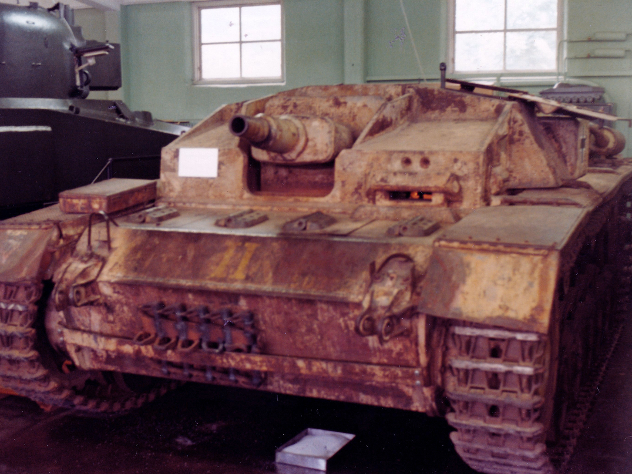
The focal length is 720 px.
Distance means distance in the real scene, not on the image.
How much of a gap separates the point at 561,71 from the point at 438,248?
6.04 meters

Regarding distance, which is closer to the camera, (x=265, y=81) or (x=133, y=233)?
(x=133, y=233)

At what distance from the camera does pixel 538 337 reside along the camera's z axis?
107 inches

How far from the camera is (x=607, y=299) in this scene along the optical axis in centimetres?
564

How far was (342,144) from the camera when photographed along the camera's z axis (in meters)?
4.10

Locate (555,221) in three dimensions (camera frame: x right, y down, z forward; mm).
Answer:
(1050, -67, 3163)

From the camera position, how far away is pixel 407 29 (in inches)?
342

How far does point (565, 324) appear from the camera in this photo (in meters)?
3.82

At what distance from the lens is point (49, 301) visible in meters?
3.81

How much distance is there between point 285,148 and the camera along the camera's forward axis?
3950 mm

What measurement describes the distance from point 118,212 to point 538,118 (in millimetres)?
2618

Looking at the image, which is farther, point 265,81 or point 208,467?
point 265,81

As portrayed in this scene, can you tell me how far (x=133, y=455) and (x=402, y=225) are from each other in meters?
2.07

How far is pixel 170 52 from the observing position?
10045 millimetres

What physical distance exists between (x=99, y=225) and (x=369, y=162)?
147cm

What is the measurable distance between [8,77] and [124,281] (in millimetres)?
3015

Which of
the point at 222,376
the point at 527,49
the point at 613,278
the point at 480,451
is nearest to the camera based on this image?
the point at 480,451

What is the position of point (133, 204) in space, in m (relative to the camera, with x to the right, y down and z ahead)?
(-1.05, -0.19, 4.17)

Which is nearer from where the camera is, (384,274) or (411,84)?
(384,274)

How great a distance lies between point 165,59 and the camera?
10084 millimetres

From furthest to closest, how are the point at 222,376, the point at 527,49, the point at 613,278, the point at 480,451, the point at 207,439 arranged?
the point at 527,49 → the point at 613,278 → the point at 207,439 → the point at 222,376 → the point at 480,451

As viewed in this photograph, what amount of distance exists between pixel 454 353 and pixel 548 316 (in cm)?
42

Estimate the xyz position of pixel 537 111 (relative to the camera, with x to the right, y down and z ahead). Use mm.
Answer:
(1410, -801, 4608)
